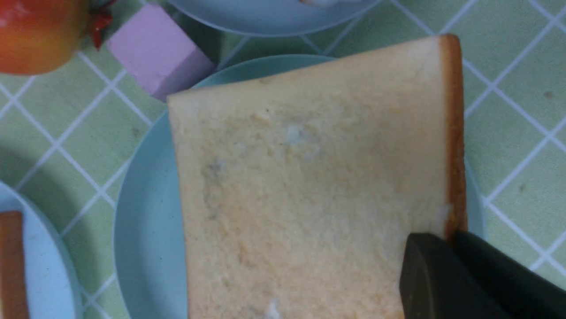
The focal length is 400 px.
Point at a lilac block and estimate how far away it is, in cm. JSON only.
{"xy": [156, 53], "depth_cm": 19.5}
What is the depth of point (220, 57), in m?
0.241
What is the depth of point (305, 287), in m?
0.122
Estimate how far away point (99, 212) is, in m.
0.236
